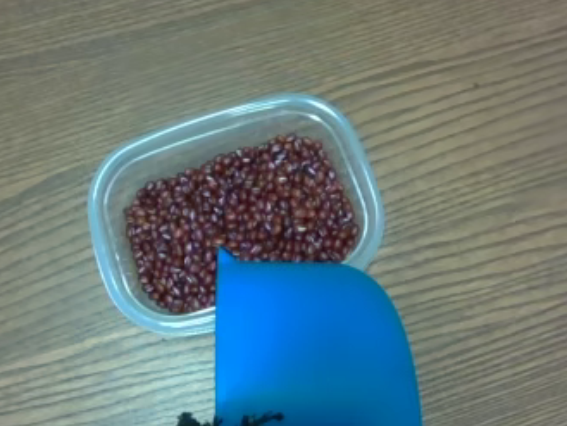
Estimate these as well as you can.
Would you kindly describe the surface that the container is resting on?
It is resting on a brown surface with a wood-grain pattern.
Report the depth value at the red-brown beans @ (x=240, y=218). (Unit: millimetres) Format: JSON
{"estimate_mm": 338}
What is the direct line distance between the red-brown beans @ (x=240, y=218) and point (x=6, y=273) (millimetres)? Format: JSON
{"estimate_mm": 170}
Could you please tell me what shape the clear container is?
The clear container is a rectangle with rounded corners.
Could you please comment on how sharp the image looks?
The image is slightly soft and grainy, but the main objects are still easy to make out.
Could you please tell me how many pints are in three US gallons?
24 US pints
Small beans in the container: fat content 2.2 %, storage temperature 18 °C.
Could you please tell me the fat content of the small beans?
The fat content of the small beans is 2.2 %.
